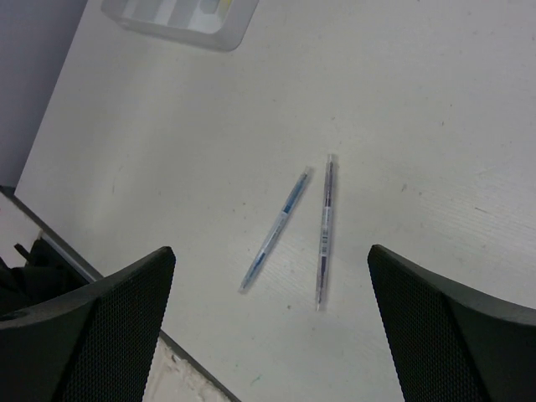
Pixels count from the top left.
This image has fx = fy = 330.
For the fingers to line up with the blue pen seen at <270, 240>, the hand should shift 3 mm left.
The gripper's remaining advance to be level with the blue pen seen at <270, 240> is 112 mm.
